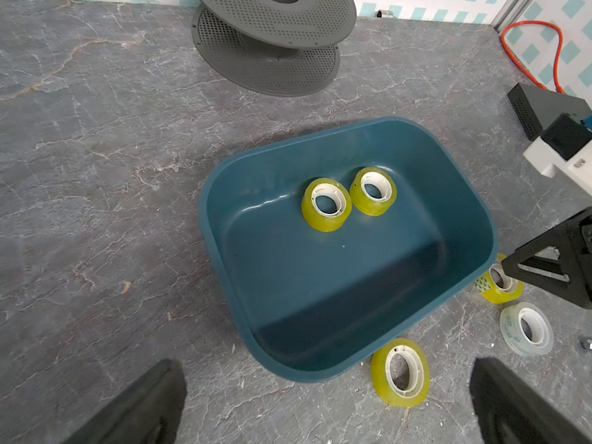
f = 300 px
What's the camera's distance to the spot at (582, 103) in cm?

48.7 cm or so.

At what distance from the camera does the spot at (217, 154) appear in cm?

Around 31.5 cm.

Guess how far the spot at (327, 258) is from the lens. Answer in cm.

Depth: 28.7 cm.

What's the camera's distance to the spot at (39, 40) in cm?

32.7 cm from the camera.

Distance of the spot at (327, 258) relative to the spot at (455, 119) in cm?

That's roughly 30.6 cm.

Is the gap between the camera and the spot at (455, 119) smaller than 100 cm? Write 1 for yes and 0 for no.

1

